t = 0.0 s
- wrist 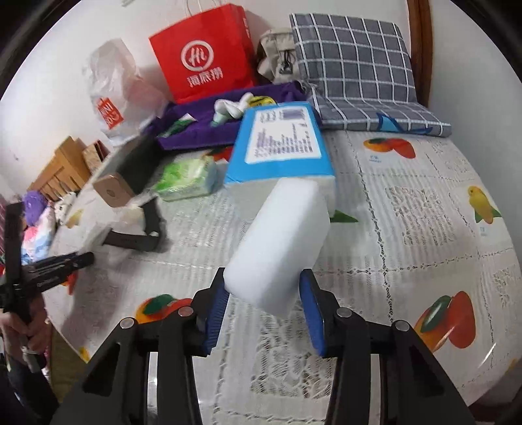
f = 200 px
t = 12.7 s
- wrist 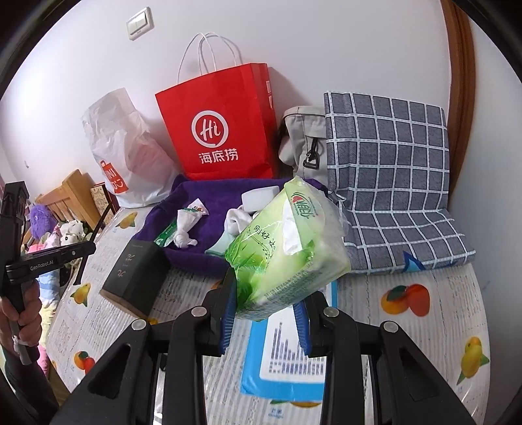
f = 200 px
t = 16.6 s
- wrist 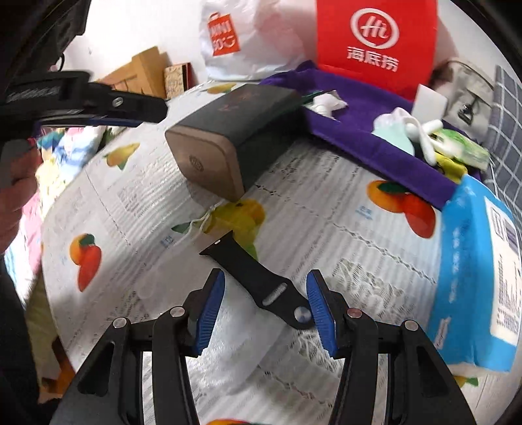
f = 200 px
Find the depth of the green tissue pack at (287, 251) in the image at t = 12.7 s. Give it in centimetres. The green tissue pack at (287, 251) in the image at t = 12.7 s is at a depth of 7.7 cm.
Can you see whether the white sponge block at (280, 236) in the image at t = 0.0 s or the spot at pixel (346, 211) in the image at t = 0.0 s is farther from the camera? Measured from the camera, the farther of the white sponge block at (280, 236) in the image at t = 0.0 s and the spot at pixel (346, 211) in the image at t = 0.0 s is the spot at pixel (346, 211) in the image at t = 0.0 s.
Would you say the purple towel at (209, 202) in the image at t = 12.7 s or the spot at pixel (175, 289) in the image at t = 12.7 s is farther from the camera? When the purple towel at (209, 202) in the image at t = 12.7 s and the spot at pixel (175, 289) in the image at t = 12.7 s are compared by camera distance, the farther is the purple towel at (209, 202) in the image at t = 12.7 s.
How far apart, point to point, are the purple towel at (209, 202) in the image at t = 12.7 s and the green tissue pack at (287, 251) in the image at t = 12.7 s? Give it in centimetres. The Euclidean distance from the purple towel at (209, 202) in the image at t = 12.7 s to the green tissue pack at (287, 251) in the image at t = 12.7 s measures 39.2 cm.
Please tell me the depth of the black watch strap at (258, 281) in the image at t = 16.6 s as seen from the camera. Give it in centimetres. The black watch strap at (258, 281) in the image at t = 16.6 s appears at a camera distance of 13.4 cm.
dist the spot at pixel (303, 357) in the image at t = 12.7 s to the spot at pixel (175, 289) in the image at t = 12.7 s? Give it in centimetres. Taking depth into account, the spot at pixel (303, 357) in the image at t = 12.7 s and the spot at pixel (175, 289) in the image at t = 12.7 s are 23.1 cm apart.
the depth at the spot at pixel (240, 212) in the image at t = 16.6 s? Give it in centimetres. Relative to the camera, the spot at pixel (240, 212) in the image at t = 16.6 s sits at a depth of 17.1 cm.
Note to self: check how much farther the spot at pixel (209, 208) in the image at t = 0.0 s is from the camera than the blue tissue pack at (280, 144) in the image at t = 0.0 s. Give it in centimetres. From the camera, the spot at pixel (209, 208) in the image at t = 0.0 s is more distant than the blue tissue pack at (280, 144) in the image at t = 0.0 s by 5.4 cm.
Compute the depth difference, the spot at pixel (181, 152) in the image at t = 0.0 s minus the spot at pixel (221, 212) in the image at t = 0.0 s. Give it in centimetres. The spot at pixel (181, 152) in the image at t = 0.0 s is more remote from the camera than the spot at pixel (221, 212) in the image at t = 0.0 s by 11.1 cm.
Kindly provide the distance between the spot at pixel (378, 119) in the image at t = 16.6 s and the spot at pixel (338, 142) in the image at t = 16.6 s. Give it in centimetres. The direct distance between the spot at pixel (378, 119) in the image at t = 16.6 s and the spot at pixel (338, 142) in the image at t = 16.6 s works out to 11.9 cm.
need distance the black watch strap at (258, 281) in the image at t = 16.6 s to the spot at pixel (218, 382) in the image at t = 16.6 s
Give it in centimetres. The real-world distance between the black watch strap at (258, 281) in the image at t = 16.6 s and the spot at pixel (218, 382) in the image at t = 16.6 s is approximately 7.7 cm.
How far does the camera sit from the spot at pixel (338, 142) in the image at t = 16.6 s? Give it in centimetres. The camera sees the spot at pixel (338, 142) in the image at t = 16.6 s at a depth of 18.3 cm.
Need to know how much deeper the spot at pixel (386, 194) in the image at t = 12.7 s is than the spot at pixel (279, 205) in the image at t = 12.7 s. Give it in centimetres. From the viewpoint, the spot at pixel (386, 194) in the image at t = 12.7 s is farther than the spot at pixel (279, 205) in the image at t = 12.7 s by approximately 22.1 cm.
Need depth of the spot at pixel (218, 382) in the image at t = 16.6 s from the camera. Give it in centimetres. The estimated depth of the spot at pixel (218, 382) in the image at t = 16.6 s from the camera is 9.7 cm.
